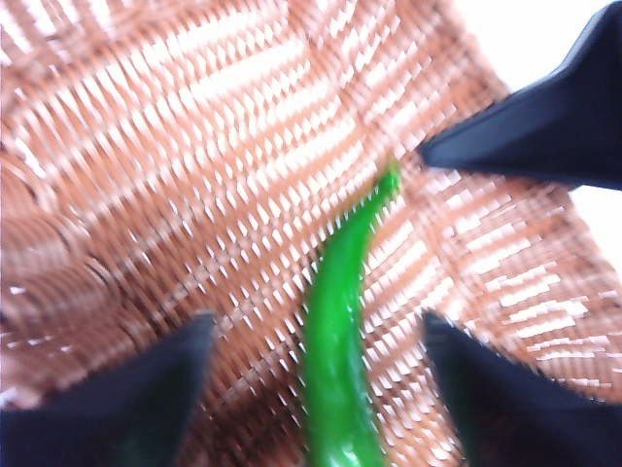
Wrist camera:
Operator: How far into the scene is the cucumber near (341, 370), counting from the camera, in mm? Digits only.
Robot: 150
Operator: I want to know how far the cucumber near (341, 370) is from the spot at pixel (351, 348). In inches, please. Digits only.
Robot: 0.3
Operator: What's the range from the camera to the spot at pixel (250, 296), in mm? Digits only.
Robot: 170
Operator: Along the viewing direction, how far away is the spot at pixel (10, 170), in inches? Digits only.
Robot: 5.9
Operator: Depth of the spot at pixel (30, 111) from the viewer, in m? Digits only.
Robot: 0.160
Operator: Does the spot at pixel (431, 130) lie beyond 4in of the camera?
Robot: yes
